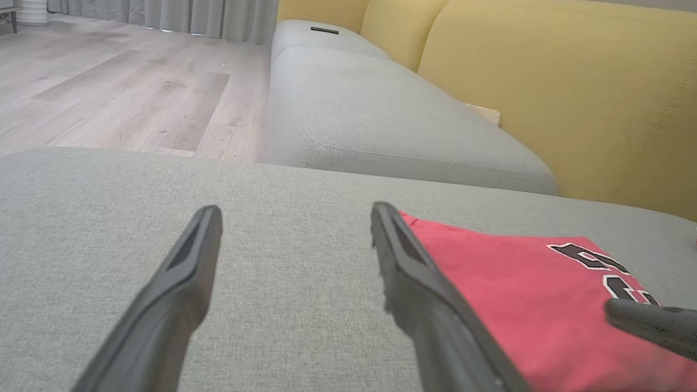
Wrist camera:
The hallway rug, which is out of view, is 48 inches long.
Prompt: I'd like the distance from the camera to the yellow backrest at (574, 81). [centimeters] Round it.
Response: 88 centimeters

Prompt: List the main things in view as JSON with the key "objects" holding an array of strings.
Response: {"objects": ["sofa with grey seats and yellow backrests", "red cloth with black and white lettering", "gripper fingers", "small dark flat object on the sofa", "curtain", "floor"]}

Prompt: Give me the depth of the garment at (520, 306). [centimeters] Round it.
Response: 29 centimeters

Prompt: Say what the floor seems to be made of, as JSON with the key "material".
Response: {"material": "wood or wood-look planks"}

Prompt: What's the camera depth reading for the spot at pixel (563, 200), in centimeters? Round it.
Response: 59 centimeters

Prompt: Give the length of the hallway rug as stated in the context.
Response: 48 inches

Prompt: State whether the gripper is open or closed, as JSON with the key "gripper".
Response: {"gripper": "open"}

